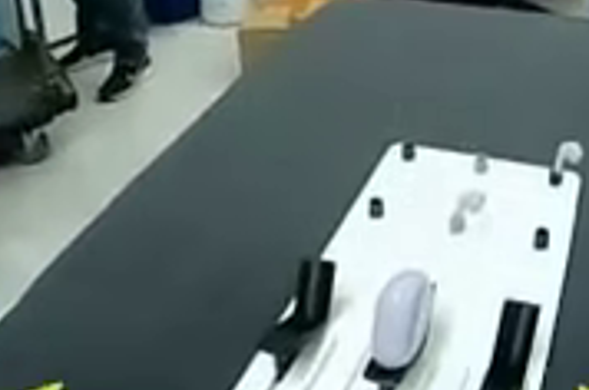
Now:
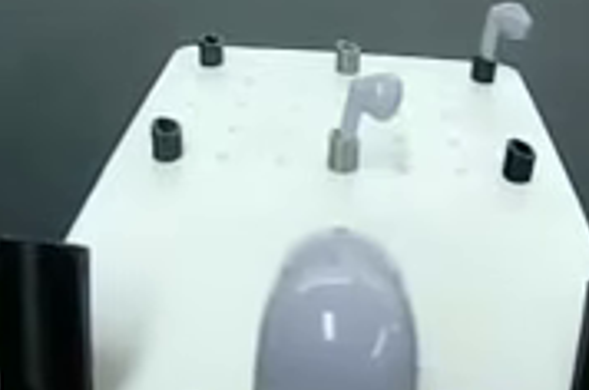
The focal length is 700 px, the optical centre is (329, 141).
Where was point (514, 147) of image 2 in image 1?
[540, 232]
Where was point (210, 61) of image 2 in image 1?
[407, 157]
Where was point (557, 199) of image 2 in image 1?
[554, 263]
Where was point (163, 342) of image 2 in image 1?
[357, 302]
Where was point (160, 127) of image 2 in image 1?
[373, 202]
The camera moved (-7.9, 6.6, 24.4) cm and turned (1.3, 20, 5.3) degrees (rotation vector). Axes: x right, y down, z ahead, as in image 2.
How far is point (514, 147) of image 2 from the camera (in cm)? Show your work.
Same point in image 1: (540, 232)
Lens distortion: too large to triangulate
Depth ~ 23.7 cm
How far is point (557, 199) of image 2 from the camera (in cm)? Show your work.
Same point in image 1: (554, 263)
Lens distortion: too large to triangulate
Depth ~ 22.6 cm
